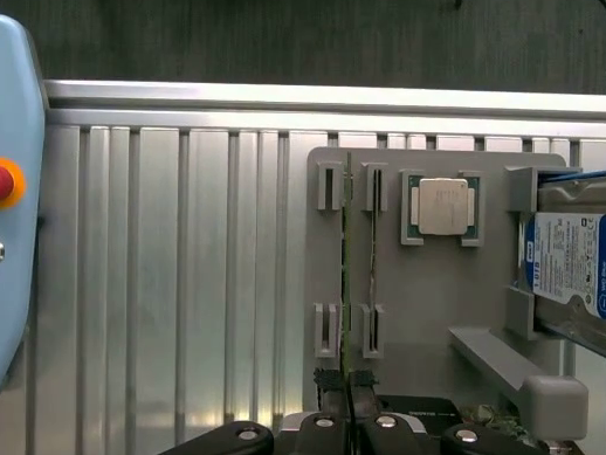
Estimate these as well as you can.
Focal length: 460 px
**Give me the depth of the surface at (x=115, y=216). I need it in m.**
0.373 m

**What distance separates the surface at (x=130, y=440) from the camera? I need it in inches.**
14.9 in

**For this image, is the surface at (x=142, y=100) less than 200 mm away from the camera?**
No

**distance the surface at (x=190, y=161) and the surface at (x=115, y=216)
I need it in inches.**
2.9 in

